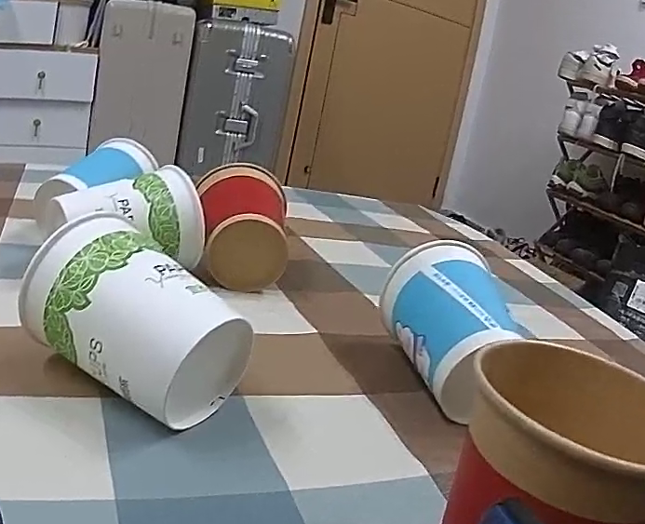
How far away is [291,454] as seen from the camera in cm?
22.5

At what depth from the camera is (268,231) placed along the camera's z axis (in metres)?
0.362

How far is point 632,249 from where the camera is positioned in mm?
1694

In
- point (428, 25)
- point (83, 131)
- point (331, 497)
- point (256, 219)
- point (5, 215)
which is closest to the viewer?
point (331, 497)

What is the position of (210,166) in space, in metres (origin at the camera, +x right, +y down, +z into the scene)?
(-0.376, -0.334, 1.923)

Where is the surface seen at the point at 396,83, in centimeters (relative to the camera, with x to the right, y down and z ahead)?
(38.1, -88.1, 271.7)

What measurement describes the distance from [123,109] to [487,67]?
198.1 cm

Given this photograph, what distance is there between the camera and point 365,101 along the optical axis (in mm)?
2682

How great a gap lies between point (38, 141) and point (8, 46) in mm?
337

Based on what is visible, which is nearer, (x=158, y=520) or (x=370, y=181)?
(x=158, y=520)

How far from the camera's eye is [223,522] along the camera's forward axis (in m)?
0.179

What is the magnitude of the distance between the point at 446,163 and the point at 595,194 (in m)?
1.160

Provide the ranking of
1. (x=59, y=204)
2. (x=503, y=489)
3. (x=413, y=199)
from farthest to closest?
(x=413, y=199) > (x=59, y=204) > (x=503, y=489)

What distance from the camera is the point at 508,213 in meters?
2.695

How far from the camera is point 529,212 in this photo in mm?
2577

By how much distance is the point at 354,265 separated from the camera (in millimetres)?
486

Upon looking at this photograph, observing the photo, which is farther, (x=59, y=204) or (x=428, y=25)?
(x=428, y=25)

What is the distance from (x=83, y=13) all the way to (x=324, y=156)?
1.349m

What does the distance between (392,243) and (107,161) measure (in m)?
0.303

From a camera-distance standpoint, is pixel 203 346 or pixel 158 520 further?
pixel 203 346

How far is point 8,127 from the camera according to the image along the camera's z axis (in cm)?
159.3

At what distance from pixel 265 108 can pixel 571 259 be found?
48.05 inches

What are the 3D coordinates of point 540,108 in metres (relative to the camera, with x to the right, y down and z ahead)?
(1.049, -0.745, 2.533)
